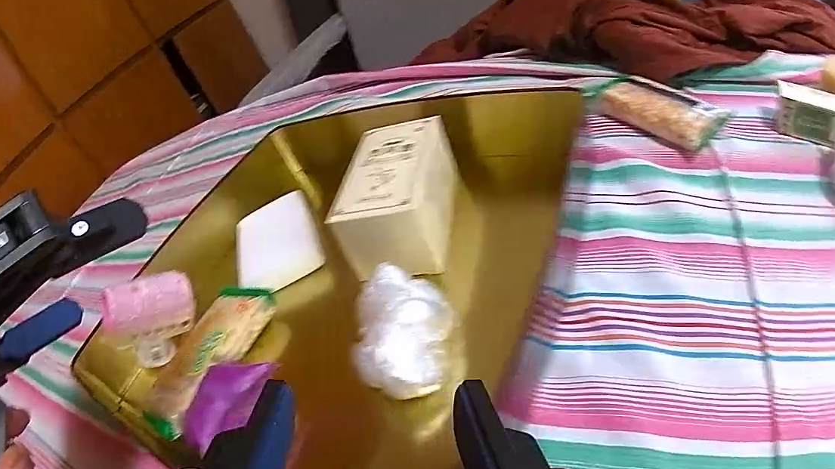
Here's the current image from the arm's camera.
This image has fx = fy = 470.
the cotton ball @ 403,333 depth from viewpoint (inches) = 8
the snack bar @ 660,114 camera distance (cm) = 26
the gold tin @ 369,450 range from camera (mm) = 204
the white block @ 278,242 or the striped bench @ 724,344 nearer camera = striped bench
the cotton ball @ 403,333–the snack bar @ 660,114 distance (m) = 0.23
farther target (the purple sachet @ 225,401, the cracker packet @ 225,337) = cracker packet
